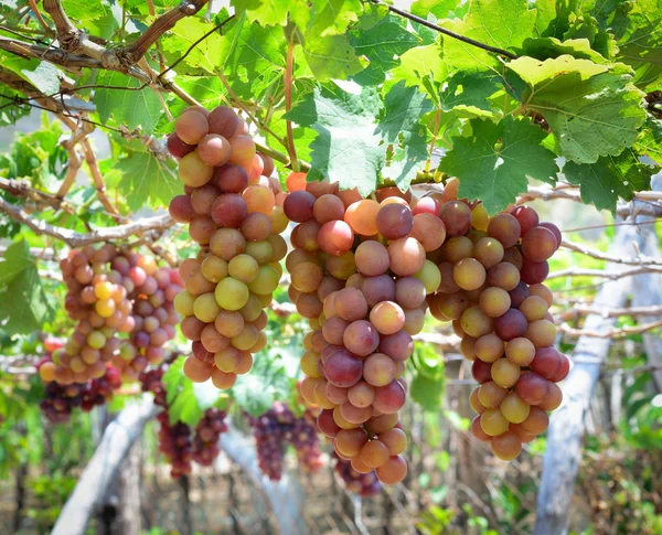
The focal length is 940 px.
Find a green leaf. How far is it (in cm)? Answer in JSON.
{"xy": [582, 104], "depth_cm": 68.1}
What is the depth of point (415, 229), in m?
0.659
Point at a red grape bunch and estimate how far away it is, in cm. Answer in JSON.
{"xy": [361, 310], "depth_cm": 62.6}
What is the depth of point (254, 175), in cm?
68.7
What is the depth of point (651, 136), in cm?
73.3
